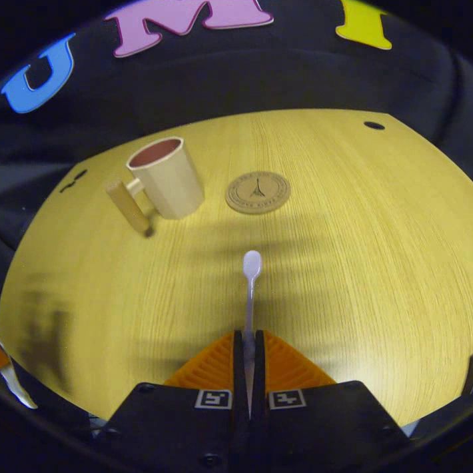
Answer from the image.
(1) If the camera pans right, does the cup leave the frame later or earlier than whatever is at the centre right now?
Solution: Earlier
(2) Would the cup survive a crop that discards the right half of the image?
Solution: Yes
